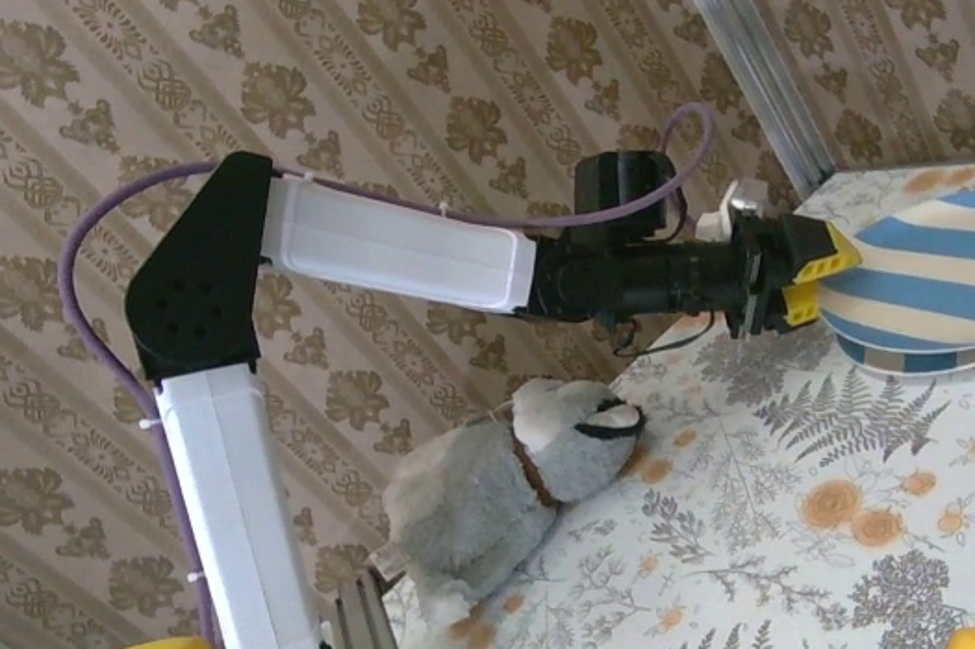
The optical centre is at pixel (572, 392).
Question: Report the vector from the camera to the grey stuffed dog as three numbers in centimeters, with axes x right, y down, z forward.
Answer: (-8.0, 8.8, 59.9)

